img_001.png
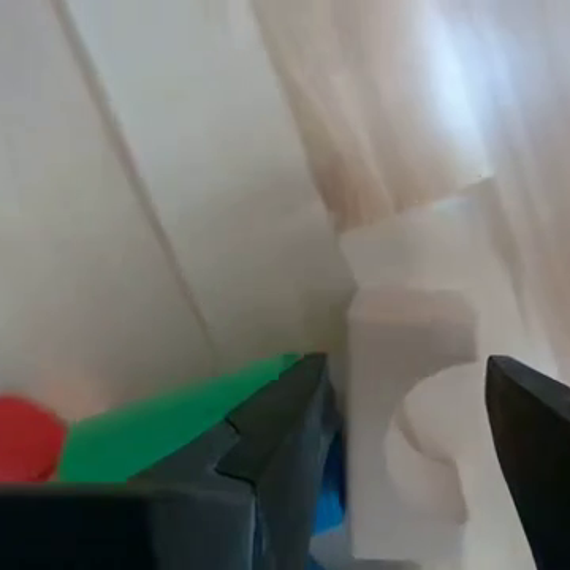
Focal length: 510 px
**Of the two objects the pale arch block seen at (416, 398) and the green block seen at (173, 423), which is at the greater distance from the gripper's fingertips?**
The green block.

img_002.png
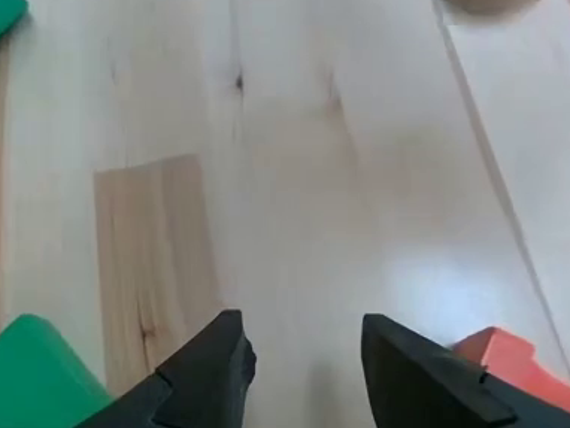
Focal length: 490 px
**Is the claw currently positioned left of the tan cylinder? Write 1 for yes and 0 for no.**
1

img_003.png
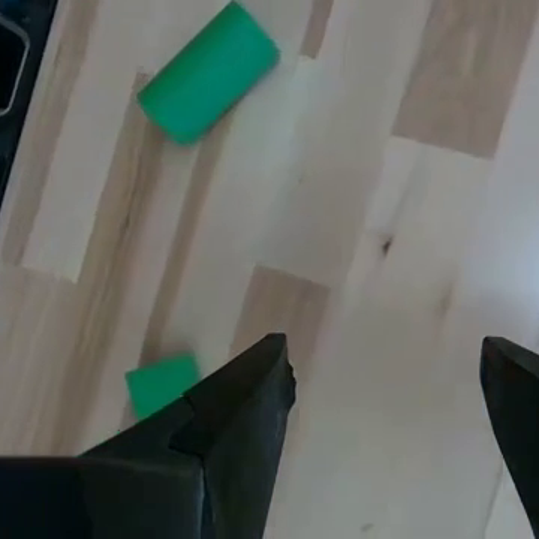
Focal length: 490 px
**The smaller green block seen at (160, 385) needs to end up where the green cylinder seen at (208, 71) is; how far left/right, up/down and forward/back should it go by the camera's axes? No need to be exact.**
Right 2 cm, up 14 cm and back 1 cm.

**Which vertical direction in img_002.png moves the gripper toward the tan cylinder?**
Up.

